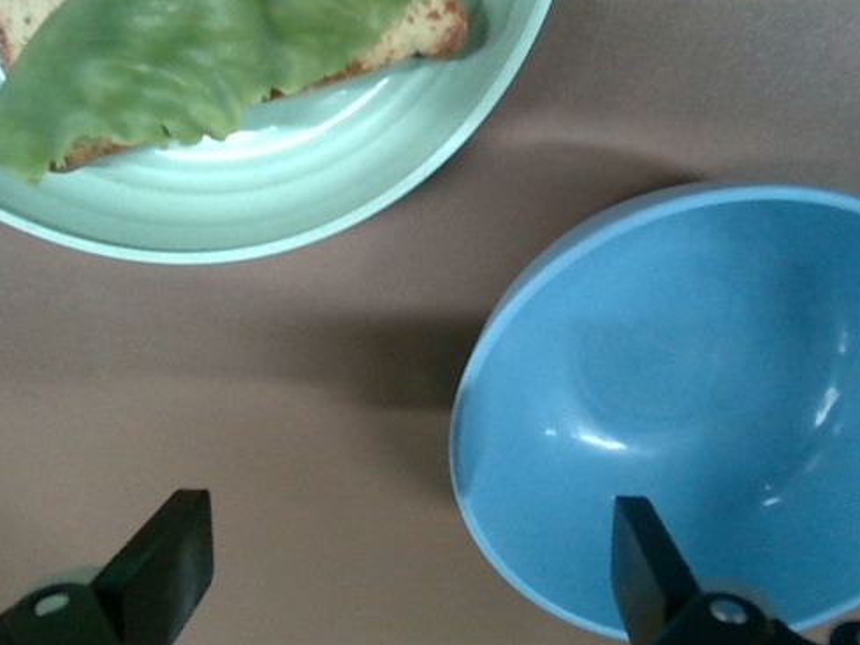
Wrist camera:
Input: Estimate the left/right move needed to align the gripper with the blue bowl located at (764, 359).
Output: right 10.4 centimeters
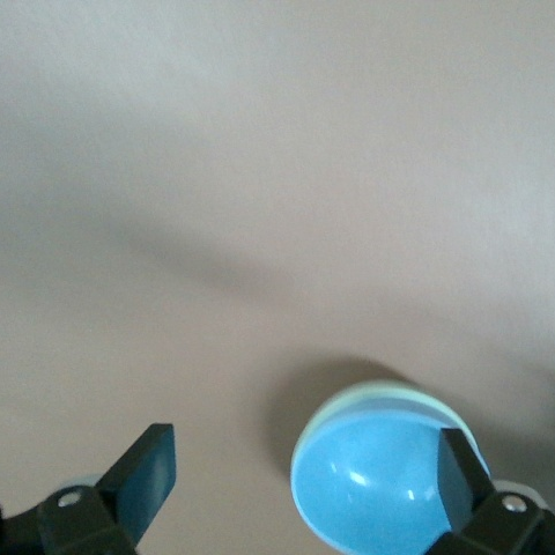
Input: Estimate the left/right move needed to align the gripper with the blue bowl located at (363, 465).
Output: right 3.2 centimeters
